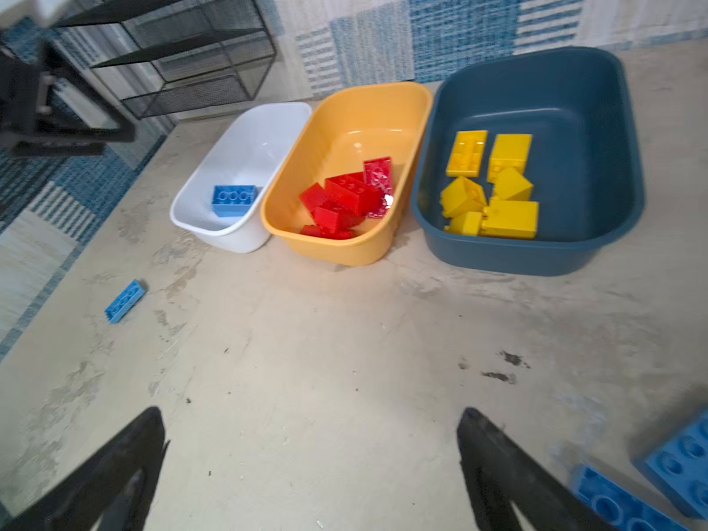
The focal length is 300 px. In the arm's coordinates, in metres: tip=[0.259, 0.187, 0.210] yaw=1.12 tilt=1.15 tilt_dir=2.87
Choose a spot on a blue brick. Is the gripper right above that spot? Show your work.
Blue brick: at (621, 507)
Spot straight below the gripper: (396, 475)
Gap right in the image ≈ 0.131 m
Gap up in the image ≈ -0.020 m
Image right, in the arm's axes = (cos(yaw), sin(yaw)) = (cos(1.12), sin(1.12)) = (0.436, 0.900)
Image up, in the arm's axes = (-sin(yaw), cos(yaw)) = (-0.900, 0.436)
Move = gap right × image right + gap up × image up = 0.131 × (0.436, 0.900) + (-0.020) × (-0.900, 0.436) = (0.075, 0.109) m
Target = tip + move = (0.259, 0.187) + (0.075, 0.109) = (0.334, 0.296) m
Length of the move = √(0.075² + 0.109²) = 0.132 m
Lined up (within 0.02 m)? 0.132 ≥ 0.02, so no
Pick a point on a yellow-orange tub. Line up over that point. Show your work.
Yellow-orange tub: at (367, 124)
Spot straight below the gripper: (396, 475)
Gap right in the image ≈ 0.036 m (measured in the arm's xy plane; from this camera angle, the point appears left of the landing spot)
Gap up in the image ≈ 0.406 m
Image right, in the arm's axes = (cos(yaw), sin(yaw)) = (cos(1.12), sin(1.12)) = (0.436, 0.900)
Image up, in the arm's axes = (-sin(yaw), cos(yaw)) = (-0.900, 0.436)
Move = gap right × image right + gap up × image up = 0.036 × (0.436, 0.900) + 0.406 × (-0.900, 0.436) = (-0.350, 0.209) m
Target = tip + move = (0.259, 0.187) + (-0.350, 0.209) = (-0.091, 0.396) m
Length of the move = √((-0.350)² + 0.209²) = 0.408 m
Lined up to begin with (within 0.02 m)? 0.408 ≥ 0.02, so no
